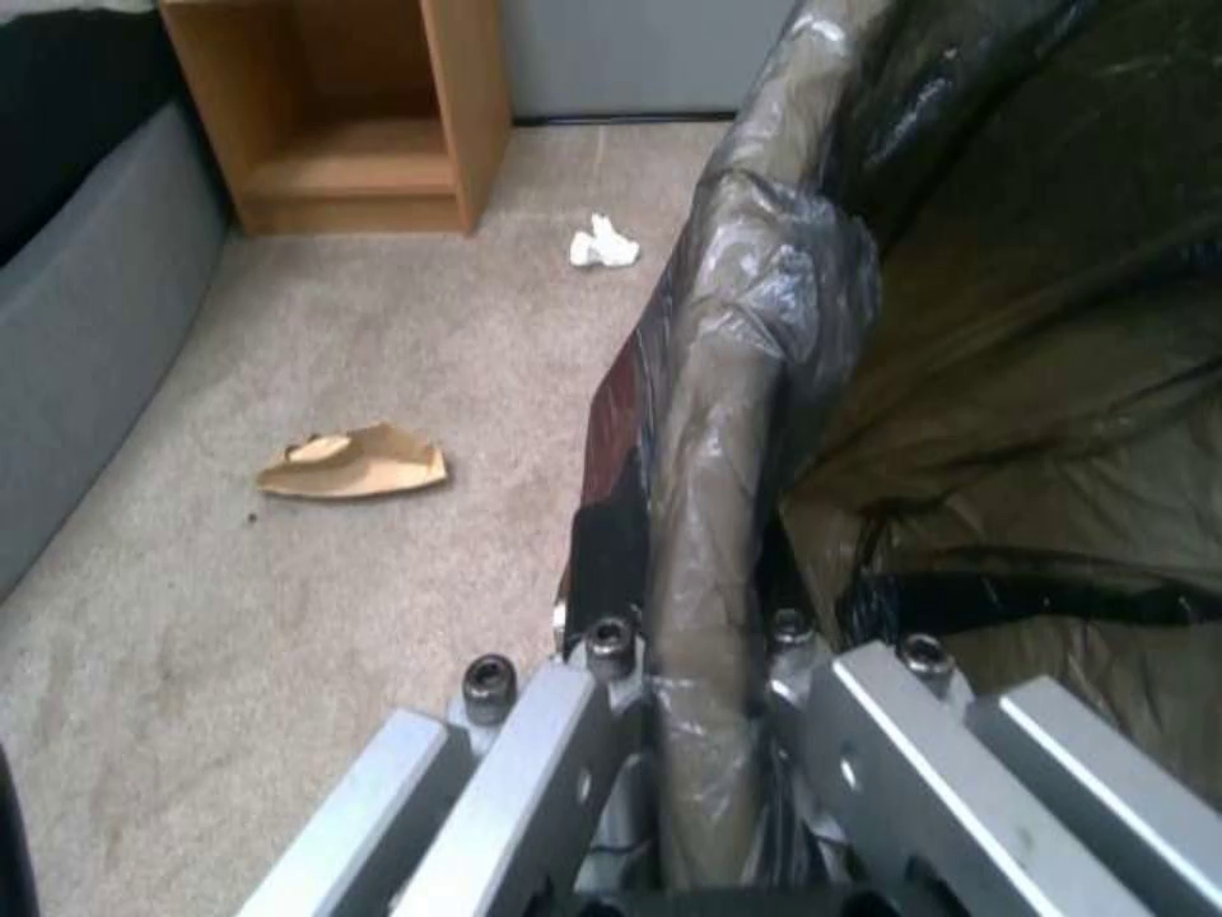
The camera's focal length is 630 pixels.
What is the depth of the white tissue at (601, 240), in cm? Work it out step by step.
Actual size: about 9.1 cm
Endpoints: (573, 240), (630, 240)
Size in pixels = 630 - 573 = 57 px
Depth = focal length * actual size / size in pixels = 630 * 9.1 / 57 = 100.6 cm
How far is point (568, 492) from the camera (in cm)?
72.8
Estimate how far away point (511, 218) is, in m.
1.082
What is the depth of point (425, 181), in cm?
102.9
